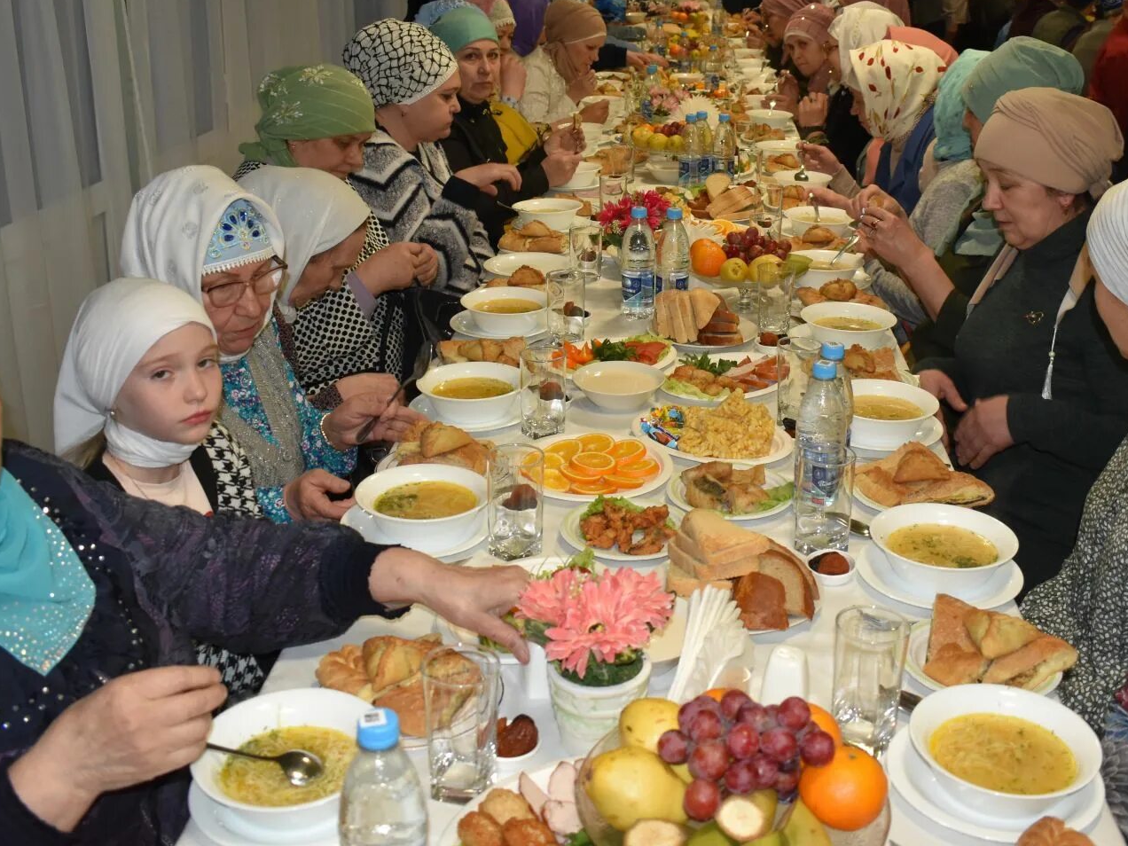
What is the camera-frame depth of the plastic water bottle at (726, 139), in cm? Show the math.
Opposite edges: (726, 112), (726, 173)
Real size parallel to the image plane: about 26.5 cm
Size in the image = 173 - 112 = 61 px
Focal length: about 1290 px
Depth = focal length * real size / size in the image = 1290 * 26.5 / 61 = 560.4 cm
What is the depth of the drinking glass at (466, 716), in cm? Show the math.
Opposite edges: (461, 648), (461, 803)
Real size parallel to the image plane: about 19.6 cm
Size in the image = 803 - 648 = 155 px
Depth = focal length * real size / size in the image = 1290 * 19.6 / 155 = 163.1 cm
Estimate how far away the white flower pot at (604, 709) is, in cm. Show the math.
Opposite edges: (547, 668), (652, 668)
Real size parallel to the image plane: about 13.5 cm
Size in the image = 652 - 547 = 105 px
Depth = focal length * real size / size in the image = 1290 * 13.5 / 105 = 165.9 cm
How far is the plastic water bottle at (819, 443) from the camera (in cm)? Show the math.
Opposite edges: (823, 357), (823, 550)
Real size parallel to the image plane: about 34.9 cm
Size in the image = 550 - 357 = 193 px
Depth = focal length * real size / size in the image = 1290 * 34.9 / 193 = 233.3 cm
